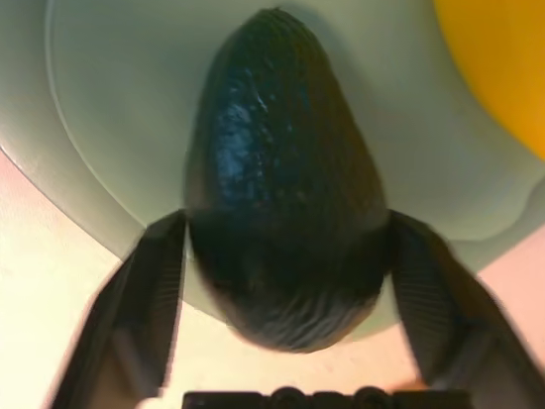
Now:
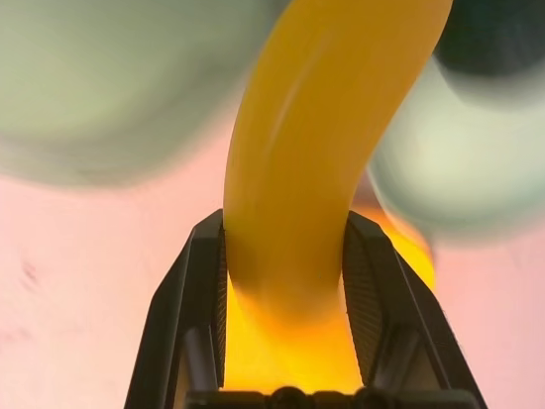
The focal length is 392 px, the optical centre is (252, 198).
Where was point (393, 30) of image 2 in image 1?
out of view
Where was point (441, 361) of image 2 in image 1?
on the gripper
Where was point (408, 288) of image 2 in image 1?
on the gripper
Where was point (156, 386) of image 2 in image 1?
on the gripper
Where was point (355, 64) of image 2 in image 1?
out of view
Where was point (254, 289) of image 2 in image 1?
moved
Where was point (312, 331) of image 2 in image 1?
out of view
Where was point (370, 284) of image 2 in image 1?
on the gripper
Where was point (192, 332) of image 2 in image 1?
on the gripper
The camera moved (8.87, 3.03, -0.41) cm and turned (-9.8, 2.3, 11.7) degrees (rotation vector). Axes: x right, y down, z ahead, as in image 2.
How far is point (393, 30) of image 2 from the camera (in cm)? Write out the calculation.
In image 1: out of view, so can't triangulate
Depth by eye ≈ 8.8 cm
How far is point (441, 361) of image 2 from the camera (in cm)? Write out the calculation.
In image 1: it moves with the camera, so can't triangulate
Depth by eye ≈ 7.3 cm
